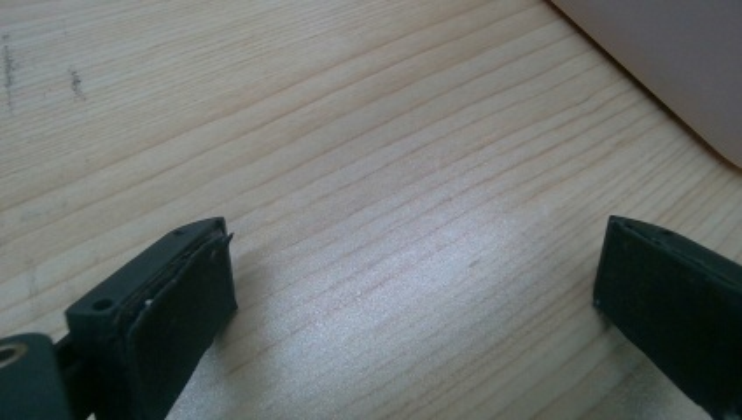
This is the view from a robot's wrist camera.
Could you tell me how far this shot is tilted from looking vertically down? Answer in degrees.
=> 25
